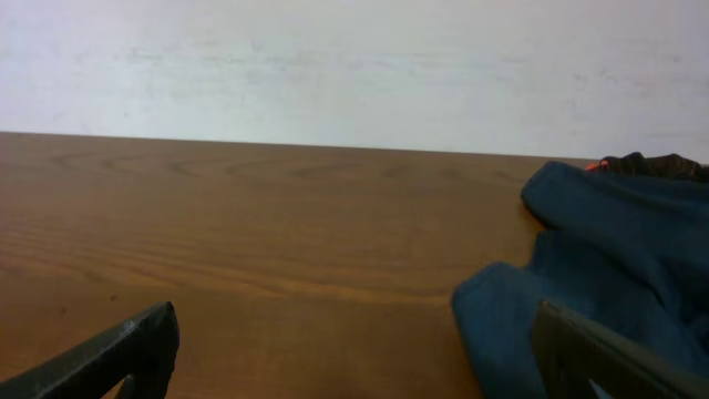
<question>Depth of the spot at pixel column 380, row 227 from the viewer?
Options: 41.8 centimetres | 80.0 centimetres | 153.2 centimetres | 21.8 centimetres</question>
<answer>41.8 centimetres</answer>
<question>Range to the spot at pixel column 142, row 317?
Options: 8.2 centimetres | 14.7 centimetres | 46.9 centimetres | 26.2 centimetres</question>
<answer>8.2 centimetres</answer>
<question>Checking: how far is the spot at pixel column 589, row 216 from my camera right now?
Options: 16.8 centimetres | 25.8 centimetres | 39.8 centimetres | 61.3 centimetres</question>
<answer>39.8 centimetres</answer>
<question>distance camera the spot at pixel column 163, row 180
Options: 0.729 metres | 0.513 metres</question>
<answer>0.513 metres</answer>
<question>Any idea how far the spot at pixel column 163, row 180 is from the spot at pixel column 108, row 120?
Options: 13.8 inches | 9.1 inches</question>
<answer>9.1 inches</answer>
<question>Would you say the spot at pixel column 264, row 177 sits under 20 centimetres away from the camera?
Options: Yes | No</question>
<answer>No</answer>
